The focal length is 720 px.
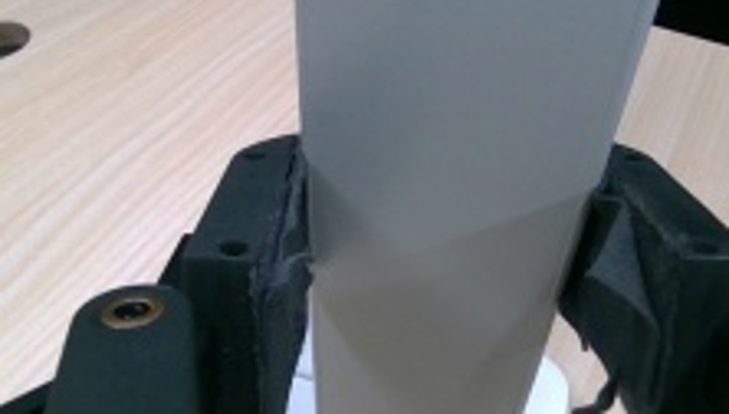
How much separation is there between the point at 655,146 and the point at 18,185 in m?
0.337

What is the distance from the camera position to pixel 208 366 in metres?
0.077

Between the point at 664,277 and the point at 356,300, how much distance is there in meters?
0.051

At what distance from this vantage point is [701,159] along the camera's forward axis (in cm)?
38.4

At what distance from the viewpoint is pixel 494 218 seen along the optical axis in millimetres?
93

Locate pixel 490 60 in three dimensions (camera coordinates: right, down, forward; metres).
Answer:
(0.014, -0.016, 0.078)

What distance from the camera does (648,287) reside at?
0.081 metres

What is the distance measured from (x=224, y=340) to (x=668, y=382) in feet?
0.155

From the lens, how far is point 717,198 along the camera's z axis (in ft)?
1.187

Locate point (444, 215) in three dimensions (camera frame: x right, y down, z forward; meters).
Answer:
(0.011, 0.001, 0.094)

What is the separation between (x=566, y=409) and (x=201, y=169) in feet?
0.690

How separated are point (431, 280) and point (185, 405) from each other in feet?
0.169

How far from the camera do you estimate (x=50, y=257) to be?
12.83 inches

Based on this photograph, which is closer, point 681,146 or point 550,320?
point 550,320

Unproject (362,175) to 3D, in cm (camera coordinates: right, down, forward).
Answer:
(0.0, -0.4, 9.3)

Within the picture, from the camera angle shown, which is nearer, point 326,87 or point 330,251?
point 326,87

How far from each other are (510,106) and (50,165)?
1.113 feet

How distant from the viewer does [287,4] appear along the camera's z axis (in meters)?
0.492

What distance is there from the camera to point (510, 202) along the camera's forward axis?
0.297 feet

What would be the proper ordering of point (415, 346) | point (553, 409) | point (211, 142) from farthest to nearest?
point (211, 142) > point (553, 409) > point (415, 346)

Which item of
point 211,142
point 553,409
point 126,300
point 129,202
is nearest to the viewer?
point 126,300

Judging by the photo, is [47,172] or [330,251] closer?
[330,251]

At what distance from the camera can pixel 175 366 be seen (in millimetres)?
62
